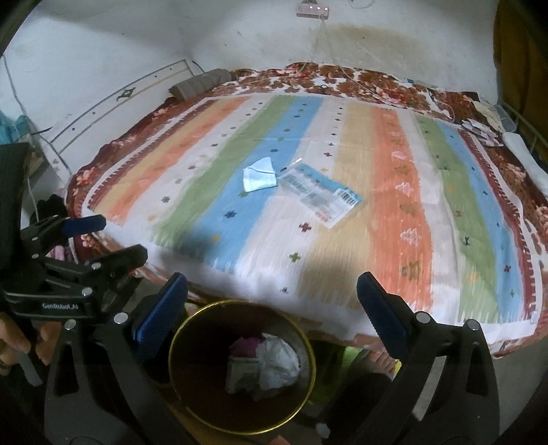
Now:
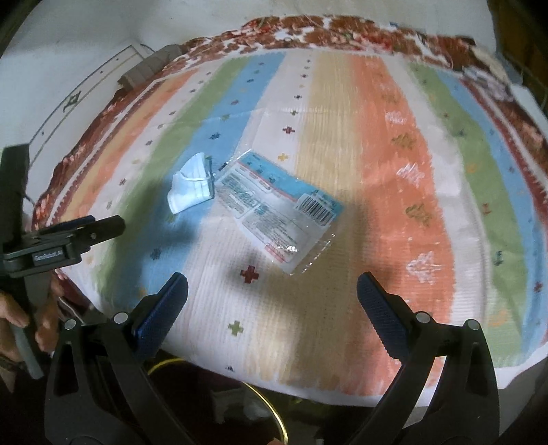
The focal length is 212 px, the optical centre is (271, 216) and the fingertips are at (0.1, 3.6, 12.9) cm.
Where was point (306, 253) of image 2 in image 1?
[340, 218]
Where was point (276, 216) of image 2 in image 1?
[322, 198]
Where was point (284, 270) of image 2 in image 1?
[327, 226]
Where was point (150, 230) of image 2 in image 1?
[223, 200]
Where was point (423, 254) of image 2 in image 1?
[410, 229]
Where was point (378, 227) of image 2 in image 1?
[382, 212]
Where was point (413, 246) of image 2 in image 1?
[404, 224]
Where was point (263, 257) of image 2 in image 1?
[314, 218]
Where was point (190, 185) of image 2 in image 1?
[262, 174]
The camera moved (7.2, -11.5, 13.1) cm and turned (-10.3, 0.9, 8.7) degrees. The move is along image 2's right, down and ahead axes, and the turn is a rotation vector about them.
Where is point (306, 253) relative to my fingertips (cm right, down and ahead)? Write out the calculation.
In image 1: (340, 218)
Lens distortion: small
Without the rotation = (340, 218) rotated by (10.3, -0.9, -8.7) degrees = (334, 169)
Shift in y = 169 − 253 = -84 px
Pixels from centre = 169 − 216 = -47 px
Depth = (focal length × move down − pixels from centre × move ahead) / shift = (212 × (-11.5) − (-47) × 13.1) / (-84) = (-2438 − (-615.7)) / (-84) = -1822.3 / (-84) = 21.7 cm
Right of the camera = (x − centre x) × depth / focal length = (306 − 271) × 21.7 / 212 = 3.6 cm
Down from the camera = (y − centre y) × depth / focal length = (253 − 216) × 21.7 / 212 = 3.8 cm
Offset = (right, down, depth) − fingertips = (3.6, 3.8, 21.7) − (0.1, 3.6, 12.9) = (3.5, 0.2, 8.8) cm
Would the fingertips close on that exact spot? no
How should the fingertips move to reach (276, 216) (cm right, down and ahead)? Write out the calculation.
In image 1: (322, 198)
Lens distortion: small
Without the rotation = (322, 198) rotated by (10.3, -0.9, -8.7) degrees = (314, 151)
Shift in y = 151 − 216 = -65 px
Pixels from centre = 151 − 216 = -65 px
Depth = (focal length × move down − pixels from centre × move ahead) / shift = (212 × (-11.5) − (-65) × 13.1) / (-65) = (-2438 − (-851.5)) / (-65) = -1586.5 / (-65) = 24.4 cm
Right of the camera = (x − centre x) × depth / focal length = (276 − 271) × 24.4 / 212 = 0.6 cm
Down from the camera = (y − centre y) × depth / focal length = (216 − 216) × 24.4 / 212 = 0.0 cm
Offset = (right, down, depth) − fingertips = (0.6, 0.0, 24.4) − (0.1, 3.6, 12.9) = (0.5, -3.6, 11.5) cm
Would the fingertips close on that exact spot? no
